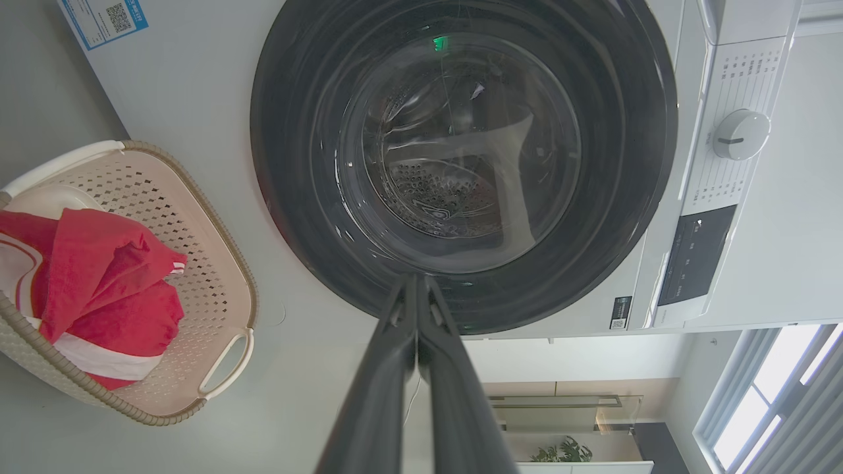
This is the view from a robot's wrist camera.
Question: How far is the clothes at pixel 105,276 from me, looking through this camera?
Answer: 29.7 centimetres

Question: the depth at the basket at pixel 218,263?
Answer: 44.0 centimetres

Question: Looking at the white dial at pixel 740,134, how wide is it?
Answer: 4.9 centimetres

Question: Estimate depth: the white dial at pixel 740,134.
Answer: 30.4 centimetres

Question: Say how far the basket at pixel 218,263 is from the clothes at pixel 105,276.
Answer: 14.5 centimetres

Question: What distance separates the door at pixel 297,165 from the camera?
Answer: 37.2 centimetres

